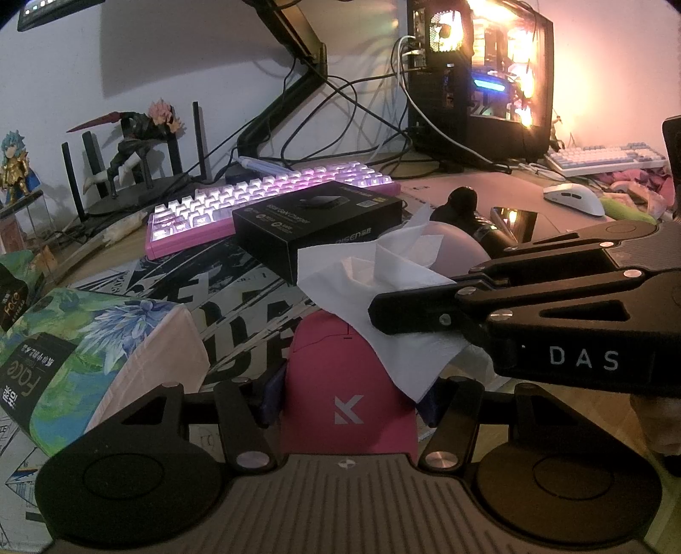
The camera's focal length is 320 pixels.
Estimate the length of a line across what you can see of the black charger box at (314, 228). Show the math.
Real size ≈ 14.9 cm
Opposite edges: (248, 253), (397, 198)
Apparent size = √((397 − 248)² + (253 − 198)²) = 159 px
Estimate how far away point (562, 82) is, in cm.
65.4
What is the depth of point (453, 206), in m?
0.281
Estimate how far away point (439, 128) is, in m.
0.598
